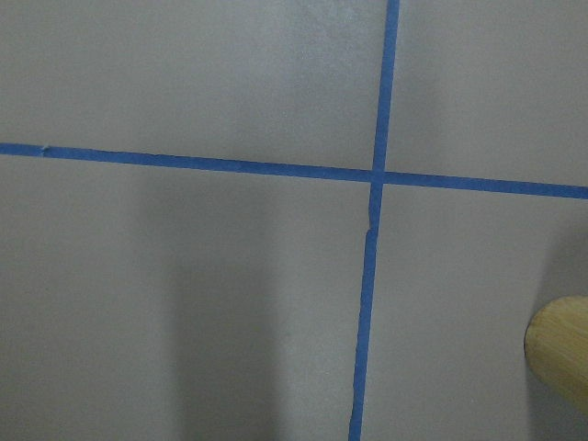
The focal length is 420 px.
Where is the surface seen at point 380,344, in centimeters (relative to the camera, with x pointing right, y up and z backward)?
(7.1, -10.4, -35.4)

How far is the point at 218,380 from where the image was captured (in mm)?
362

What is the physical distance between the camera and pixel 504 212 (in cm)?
34.7

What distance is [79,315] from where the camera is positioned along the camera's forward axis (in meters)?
0.367

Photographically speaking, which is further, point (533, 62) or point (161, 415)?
point (161, 415)

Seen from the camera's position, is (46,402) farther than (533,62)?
Yes

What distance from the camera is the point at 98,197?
0.363 meters

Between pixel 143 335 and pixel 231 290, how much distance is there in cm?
8.5

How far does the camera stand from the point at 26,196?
367 millimetres

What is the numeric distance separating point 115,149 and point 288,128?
148 mm

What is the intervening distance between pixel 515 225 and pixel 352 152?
146 millimetres

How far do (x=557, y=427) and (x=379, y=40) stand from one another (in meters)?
0.351

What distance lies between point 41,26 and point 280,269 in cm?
29.2

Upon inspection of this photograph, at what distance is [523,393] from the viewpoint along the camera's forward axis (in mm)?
349

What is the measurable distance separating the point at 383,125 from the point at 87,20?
266 mm

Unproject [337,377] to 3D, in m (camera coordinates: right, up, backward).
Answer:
(0.036, -0.133, -0.357)

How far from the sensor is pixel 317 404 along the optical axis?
1.175 feet

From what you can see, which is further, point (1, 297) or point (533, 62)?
point (1, 297)

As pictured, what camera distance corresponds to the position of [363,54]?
1.147 ft

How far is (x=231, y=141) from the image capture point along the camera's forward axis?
357mm

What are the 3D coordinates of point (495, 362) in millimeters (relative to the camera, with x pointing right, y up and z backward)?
(165, -118, -350)
